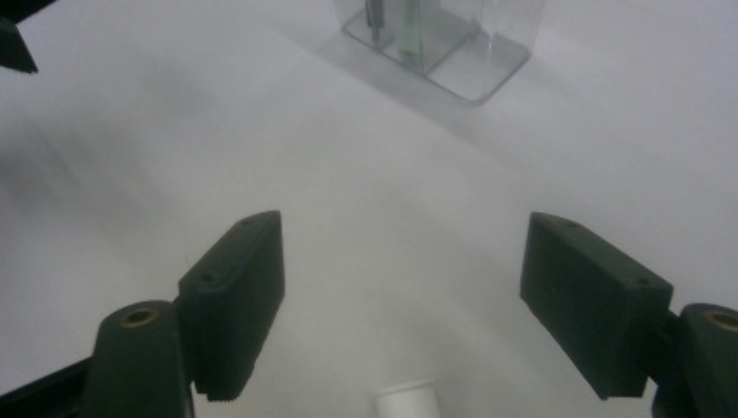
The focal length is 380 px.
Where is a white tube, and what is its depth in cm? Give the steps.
Location: (406, 401)
Edge pixels: (375, 398), (436, 398)
Size in pixels = 436 - 375 = 61 px
Real size: about 2.4 cm
Distance from the camera = focal length * real size / size in pixels = 380 * 2.4 / 61 = 15.0 cm
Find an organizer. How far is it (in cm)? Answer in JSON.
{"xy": [444, 33], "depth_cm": 20.1}
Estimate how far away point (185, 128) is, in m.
0.262
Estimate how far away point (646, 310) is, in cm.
6.5
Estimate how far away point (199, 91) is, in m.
0.277
